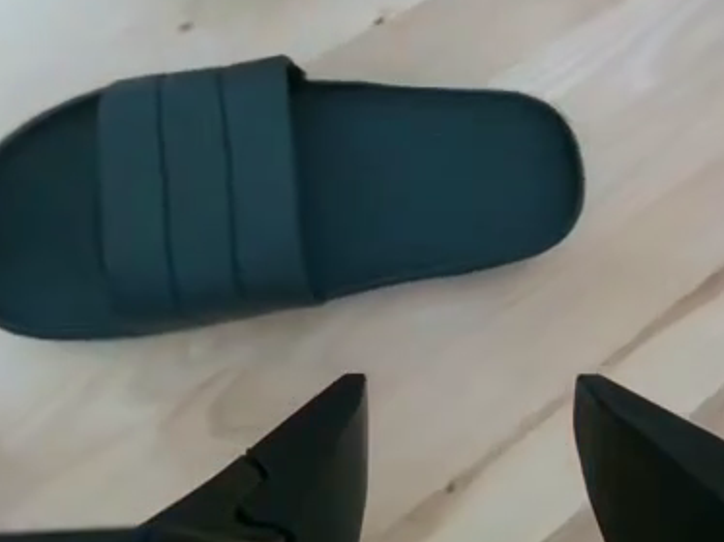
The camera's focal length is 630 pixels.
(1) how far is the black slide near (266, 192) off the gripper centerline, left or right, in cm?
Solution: left: 5.9 cm
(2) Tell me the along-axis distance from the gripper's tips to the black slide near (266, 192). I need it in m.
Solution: ~0.106 m
